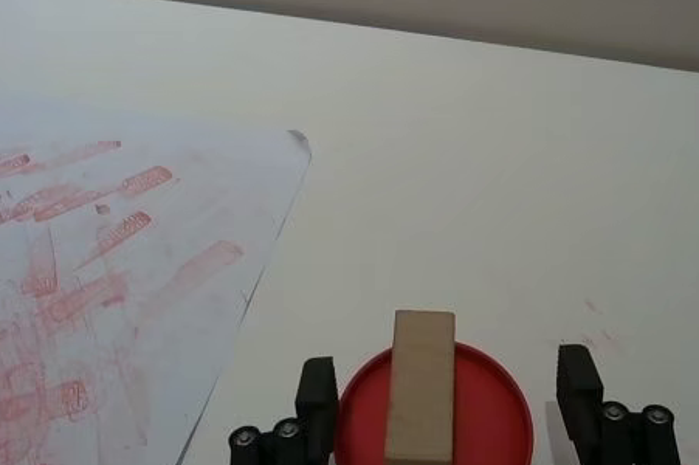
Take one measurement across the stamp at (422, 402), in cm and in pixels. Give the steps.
Physical size ≈ 1.8 cm
Edges: (389, 402), (452, 403)
Size in pixels = √((452 - 389)² + (403 - 402)²) = 63 px
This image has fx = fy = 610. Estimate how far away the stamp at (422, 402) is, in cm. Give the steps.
Depth = focal length × physical size / size in pixels = 610 × 1.8 / 63 = 17.4 cm
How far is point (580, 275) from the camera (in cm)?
25.3
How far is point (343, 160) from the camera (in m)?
0.274
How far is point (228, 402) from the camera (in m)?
0.217
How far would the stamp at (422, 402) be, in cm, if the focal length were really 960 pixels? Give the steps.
Depth = focal length × physical size / size in pixels = 960 × 1.8 / 63 = 27.4 cm
